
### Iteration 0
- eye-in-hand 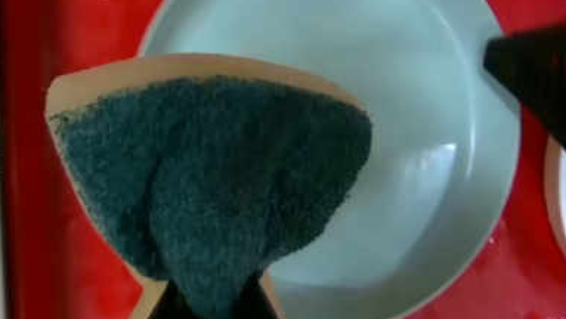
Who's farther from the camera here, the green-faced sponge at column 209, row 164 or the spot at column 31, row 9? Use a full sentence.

Of the two, the green-faced sponge at column 209, row 164 and the spot at column 31, row 9, the farther is the spot at column 31, row 9.


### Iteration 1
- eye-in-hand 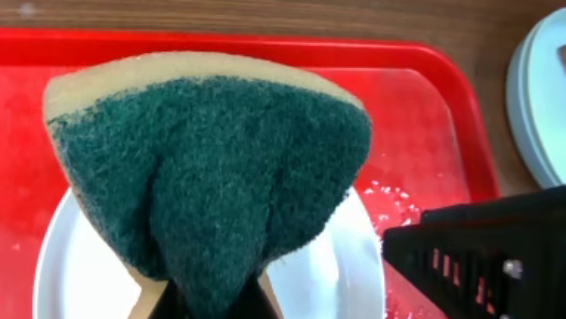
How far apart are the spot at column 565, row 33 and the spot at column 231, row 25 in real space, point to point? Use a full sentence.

A straight line from the spot at column 565, row 33 to the spot at column 231, row 25 would be 30.1 cm long.

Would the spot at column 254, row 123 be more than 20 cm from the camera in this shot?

No.


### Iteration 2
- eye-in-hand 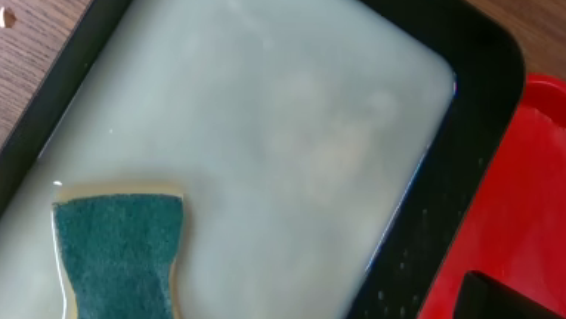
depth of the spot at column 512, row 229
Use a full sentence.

The camera sees the spot at column 512, row 229 at a depth of 28.6 cm.

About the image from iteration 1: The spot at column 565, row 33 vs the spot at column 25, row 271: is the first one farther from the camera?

Yes.


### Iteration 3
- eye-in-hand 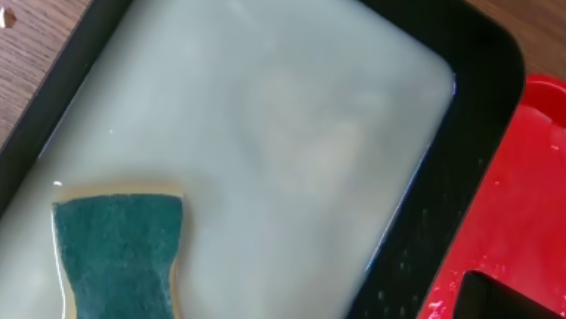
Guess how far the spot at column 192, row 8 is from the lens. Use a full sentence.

Looking through the camera, the spot at column 192, row 8 is about 22.7 cm away.

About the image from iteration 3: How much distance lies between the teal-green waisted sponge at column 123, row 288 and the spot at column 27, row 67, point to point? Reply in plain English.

Straight-line distance, the teal-green waisted sponge at column 123, row 288 to the spot at column 27, row 67: 11.0 cm.

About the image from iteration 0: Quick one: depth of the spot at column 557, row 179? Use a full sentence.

The estimated depth of the spot at column 557, row 179 from the camera is 27.3 cm.

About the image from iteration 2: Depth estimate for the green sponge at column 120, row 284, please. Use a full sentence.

The green sponge at column 120, row 284 sits 19.3 cm from the camera.

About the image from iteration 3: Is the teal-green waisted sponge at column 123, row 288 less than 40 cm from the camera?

Yes.

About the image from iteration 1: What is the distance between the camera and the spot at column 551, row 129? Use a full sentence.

From the look of it, the spot at column 551, row 129 is 39.4 cm from the camera.

